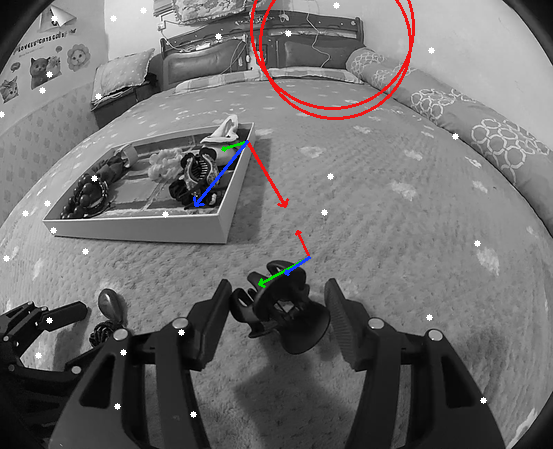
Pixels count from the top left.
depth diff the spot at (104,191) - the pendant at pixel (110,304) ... 11.0 centimetres
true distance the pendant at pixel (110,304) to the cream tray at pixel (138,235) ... 7.7 centimetres
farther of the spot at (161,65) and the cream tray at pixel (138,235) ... the spot at (161,65)
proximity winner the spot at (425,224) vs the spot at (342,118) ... the spot at (425,224)
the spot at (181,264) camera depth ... 17.1 centimetres
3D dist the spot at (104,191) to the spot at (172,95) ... 128.2 centimetres
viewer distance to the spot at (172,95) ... 111.0 centimetres
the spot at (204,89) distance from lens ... 106.9 centimetres
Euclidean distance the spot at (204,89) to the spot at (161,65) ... 87.1 centimetres
